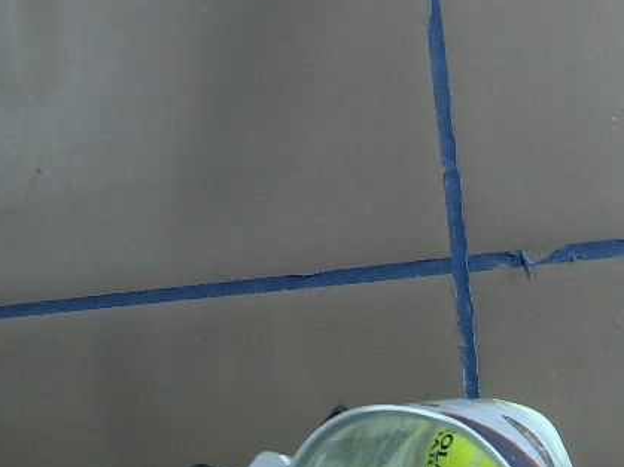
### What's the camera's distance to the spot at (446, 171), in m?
About 0.424 m from the camera.

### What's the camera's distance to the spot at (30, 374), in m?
About 0.510 m from the camera.

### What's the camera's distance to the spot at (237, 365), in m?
About 0.449 m from the camera.

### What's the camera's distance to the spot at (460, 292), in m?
About 0.405 m from the camera.

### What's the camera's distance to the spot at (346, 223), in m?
About 0.441 m from the camera.

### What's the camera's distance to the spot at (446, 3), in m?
About 0.446 m from the camera.

